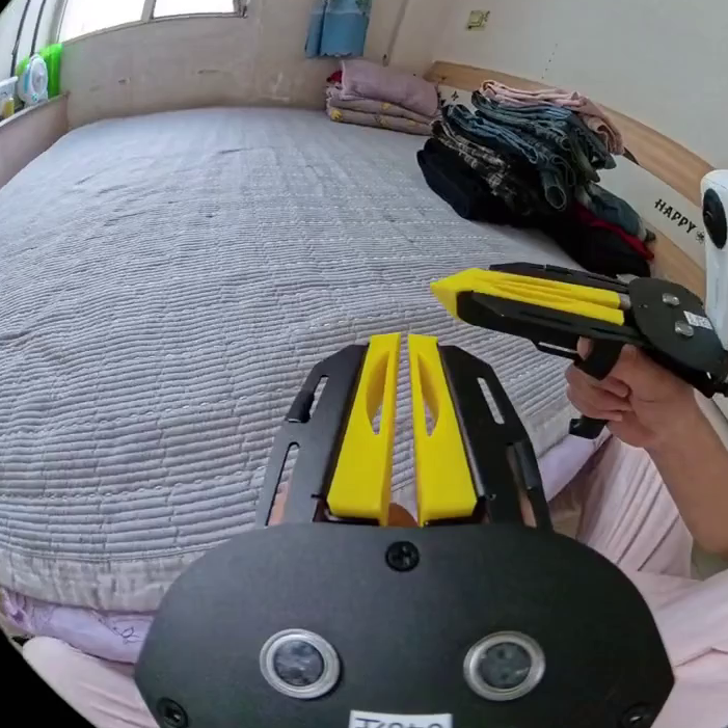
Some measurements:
camera-to-point x=191, y=441 distance	247 millimeters
camera-to-point x=192, y=548 distance	193 millimeters
camera-to-point x=255, y=176 distance	618 millimeters
camera-to-point x=198, y=469 distance	234 millimeters
camera-to-point x=309, y=239 distance	471 millimeters
camera-to-point x=443, y=222 distance	614 millimeters
est. distance point x=309, y=239 to point x=255, y=176	346 millimeters
